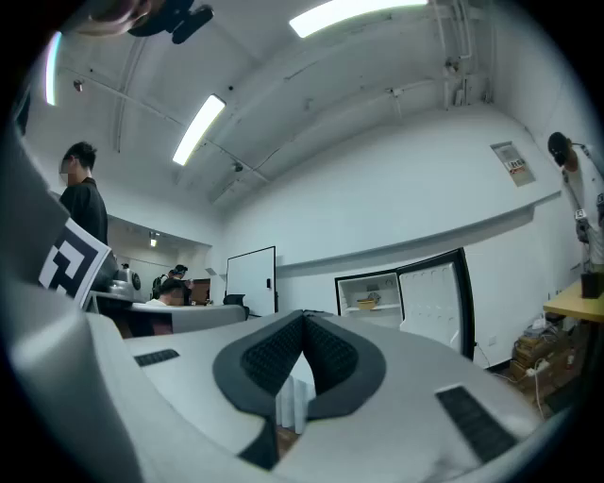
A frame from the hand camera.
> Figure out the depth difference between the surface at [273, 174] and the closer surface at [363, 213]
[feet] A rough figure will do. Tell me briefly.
Looks like 3 ft.
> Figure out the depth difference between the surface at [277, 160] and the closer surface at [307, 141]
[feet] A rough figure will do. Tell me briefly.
Looks like 1 ft.
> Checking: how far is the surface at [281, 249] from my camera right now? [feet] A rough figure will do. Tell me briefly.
Approximately 6 ft.
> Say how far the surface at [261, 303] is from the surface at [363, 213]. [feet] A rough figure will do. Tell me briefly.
About 5 ft apart.
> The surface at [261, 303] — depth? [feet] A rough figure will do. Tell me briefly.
Around 6 ft.
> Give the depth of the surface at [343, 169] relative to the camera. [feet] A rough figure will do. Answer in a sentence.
It's roughly 6 ft from the lens.
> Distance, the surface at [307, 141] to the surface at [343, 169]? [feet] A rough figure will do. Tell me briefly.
approx 2 ft
